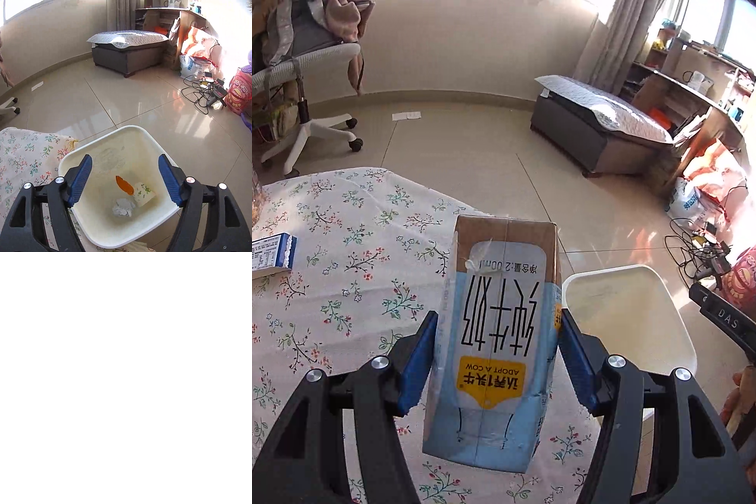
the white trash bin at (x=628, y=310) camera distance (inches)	16.2
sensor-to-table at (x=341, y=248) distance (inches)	10.2
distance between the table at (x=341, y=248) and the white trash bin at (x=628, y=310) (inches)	19.4
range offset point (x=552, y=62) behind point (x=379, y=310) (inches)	41.0
